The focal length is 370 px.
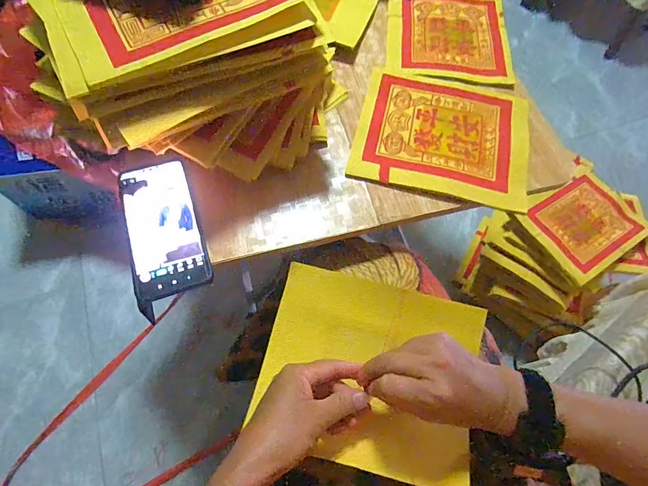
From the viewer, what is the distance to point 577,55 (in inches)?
51.38

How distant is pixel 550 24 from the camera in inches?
53.66

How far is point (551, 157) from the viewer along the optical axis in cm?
48.1

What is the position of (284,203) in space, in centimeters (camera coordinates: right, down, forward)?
(-4.8, -4.7, 44.6)

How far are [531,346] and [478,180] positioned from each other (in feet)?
1.844

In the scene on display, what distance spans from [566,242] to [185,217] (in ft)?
2.259

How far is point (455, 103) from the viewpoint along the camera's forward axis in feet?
1.645

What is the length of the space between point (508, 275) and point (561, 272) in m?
0.100

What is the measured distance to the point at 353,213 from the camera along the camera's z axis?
17.80 inches

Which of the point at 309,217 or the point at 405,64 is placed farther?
the point at 405,64

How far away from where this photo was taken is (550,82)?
1247mm

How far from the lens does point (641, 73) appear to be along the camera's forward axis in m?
1.278

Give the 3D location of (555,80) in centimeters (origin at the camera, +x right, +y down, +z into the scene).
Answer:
(77.1, -54.1, 124.5)

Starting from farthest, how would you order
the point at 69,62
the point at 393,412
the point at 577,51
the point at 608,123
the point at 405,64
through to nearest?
1. the point at 577,51
2. the point at 608,123
3. the point at 405,64
4. the point at 393,412
5. the point at 69,62

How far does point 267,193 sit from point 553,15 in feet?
4.961

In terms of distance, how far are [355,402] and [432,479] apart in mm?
96

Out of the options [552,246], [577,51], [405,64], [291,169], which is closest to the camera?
[291,169]

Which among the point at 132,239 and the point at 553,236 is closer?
the point at 132,239

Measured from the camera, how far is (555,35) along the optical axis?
52.17 inches

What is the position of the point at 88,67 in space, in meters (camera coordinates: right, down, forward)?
(-0.197, -0.146, 0.312)

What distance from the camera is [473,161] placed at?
46.4cm

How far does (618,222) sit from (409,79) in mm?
534

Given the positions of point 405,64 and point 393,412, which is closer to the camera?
point 393,412
